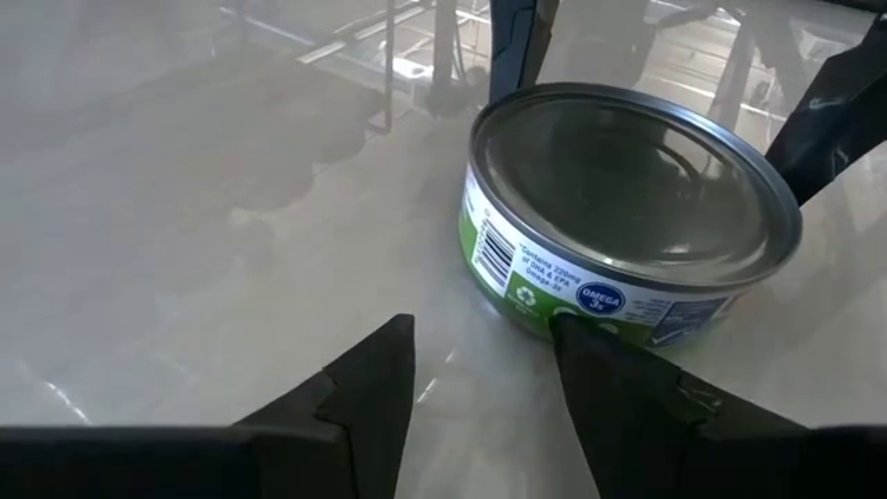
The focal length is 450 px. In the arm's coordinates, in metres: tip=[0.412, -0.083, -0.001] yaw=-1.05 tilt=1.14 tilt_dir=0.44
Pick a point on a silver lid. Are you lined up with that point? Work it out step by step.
Silver lid: pixel (647, 196)
Where the gripper would land if lowered straight down: (480, 354)
Gap right in the image ≈ 0.031 m
Gap up in the image ≈ 0.020 m
Image right, in the arm's axes = (cos(yaw), sin(yaw)) = (cos(-1.05), sin(-1.05)) = (0.498, -0.867)
Image up, in the arm's axes = (-sin(yaw), cos(yaw)) = (0.867, 0.498)
Move = gap right × image right + gap up × image up = 0.031 × (0.498, -0.867) + 0.020 × (0.867, 0.498) = (0.033, -0.017) m
Target = tip + move = (0.412, -0.083) + (0.033, -0.017) = (0.445, -0.100) m
Length of the move = √(0.033² + (-0.017)²) = 0.037 m
Lined up (within 0.02 m)? 0.037 ≥ 0.02, so no
